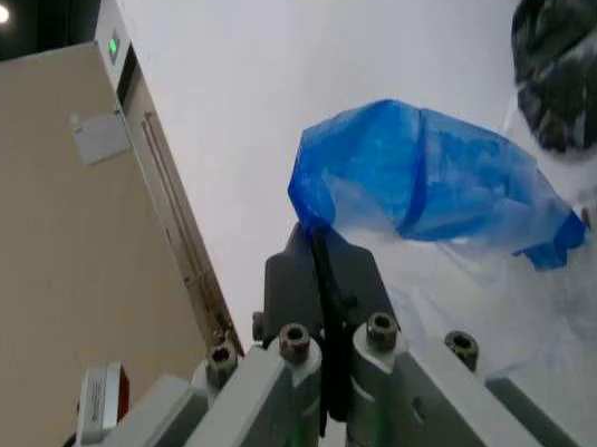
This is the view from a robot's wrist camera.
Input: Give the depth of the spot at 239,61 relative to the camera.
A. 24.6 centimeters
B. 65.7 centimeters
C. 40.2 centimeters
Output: B
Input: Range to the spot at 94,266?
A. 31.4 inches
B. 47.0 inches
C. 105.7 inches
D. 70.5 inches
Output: D
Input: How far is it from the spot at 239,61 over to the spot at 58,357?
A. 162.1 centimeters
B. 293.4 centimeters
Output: A
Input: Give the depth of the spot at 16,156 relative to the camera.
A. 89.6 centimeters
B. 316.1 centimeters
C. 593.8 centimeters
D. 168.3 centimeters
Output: D
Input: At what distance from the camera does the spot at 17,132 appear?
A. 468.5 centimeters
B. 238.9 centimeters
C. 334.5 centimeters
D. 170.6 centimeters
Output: D
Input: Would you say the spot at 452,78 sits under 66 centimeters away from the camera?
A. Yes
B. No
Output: A
